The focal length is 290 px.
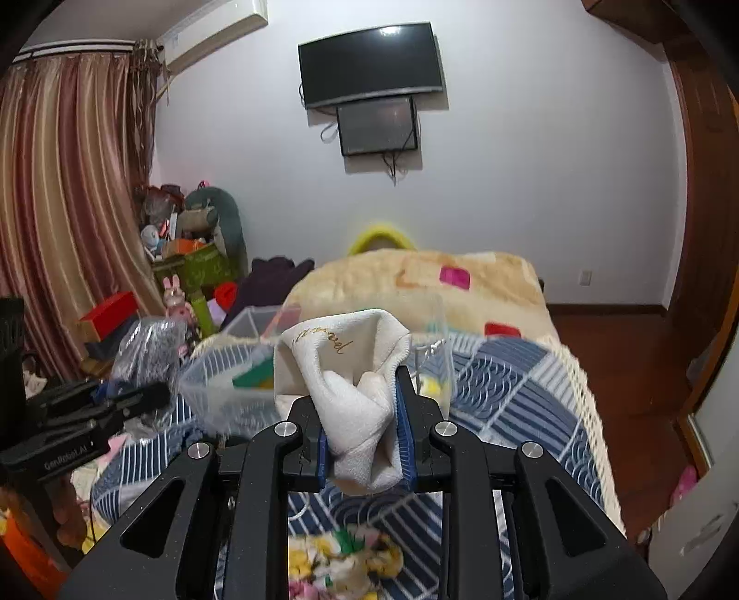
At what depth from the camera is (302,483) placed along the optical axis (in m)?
0.07

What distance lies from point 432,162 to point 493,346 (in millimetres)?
1301

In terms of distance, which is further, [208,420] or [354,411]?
[208,420]

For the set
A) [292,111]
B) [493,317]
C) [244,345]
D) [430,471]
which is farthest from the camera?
[292,111]

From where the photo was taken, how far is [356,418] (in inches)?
3.66

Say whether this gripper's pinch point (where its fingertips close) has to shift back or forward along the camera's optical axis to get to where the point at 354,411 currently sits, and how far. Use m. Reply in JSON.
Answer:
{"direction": "back", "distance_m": 0.035}

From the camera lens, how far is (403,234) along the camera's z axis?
5.039 feet

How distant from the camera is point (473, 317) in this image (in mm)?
600

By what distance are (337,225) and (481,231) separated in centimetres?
80.5

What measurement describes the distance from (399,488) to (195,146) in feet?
7.09

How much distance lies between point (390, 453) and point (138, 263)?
193.8cm

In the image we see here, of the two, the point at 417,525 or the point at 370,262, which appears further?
the point at 370,262

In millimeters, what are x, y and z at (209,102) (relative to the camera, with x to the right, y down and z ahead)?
(-1012, -1358, 1341)

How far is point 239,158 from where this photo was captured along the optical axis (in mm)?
1507

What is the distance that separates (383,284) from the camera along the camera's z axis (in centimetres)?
74.6

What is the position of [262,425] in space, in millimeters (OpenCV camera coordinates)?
(-90, 109, 234)

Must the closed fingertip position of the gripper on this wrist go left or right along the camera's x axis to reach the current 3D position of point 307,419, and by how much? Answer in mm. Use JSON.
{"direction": "left", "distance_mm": 19}

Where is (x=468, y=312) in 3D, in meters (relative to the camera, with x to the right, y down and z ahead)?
(0.241, 0.014, 0.612)

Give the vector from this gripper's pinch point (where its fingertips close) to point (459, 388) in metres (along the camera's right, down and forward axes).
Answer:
(0.100, 0.048, 0.144)

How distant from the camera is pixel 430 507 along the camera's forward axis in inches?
6.69

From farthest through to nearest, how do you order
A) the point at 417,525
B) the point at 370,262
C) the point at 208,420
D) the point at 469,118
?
the point at 469,118, the point at 370,262, the point at 208,420, the point at 417,525

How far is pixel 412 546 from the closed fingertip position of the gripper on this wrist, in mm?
134

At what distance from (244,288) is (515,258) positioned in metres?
0.84

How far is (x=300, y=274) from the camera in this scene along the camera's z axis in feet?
2.98

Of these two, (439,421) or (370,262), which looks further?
(370,262)

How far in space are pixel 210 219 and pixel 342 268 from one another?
3.903 feet

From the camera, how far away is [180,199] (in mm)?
1615
